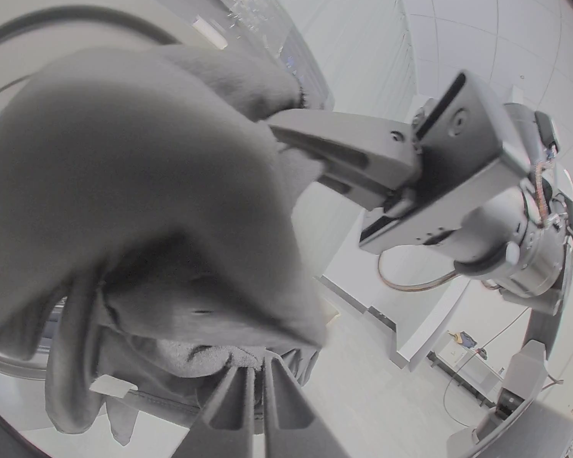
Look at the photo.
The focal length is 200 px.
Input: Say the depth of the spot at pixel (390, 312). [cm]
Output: ~222.1 cm
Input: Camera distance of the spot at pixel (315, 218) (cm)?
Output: ~164.8 cm
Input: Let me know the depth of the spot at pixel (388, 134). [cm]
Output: ~7.9 cm
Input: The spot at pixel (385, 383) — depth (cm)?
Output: ~104.1 cm
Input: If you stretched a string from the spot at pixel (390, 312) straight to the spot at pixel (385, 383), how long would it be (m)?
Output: ~1.326 m
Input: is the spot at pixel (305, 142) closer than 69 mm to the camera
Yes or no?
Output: no
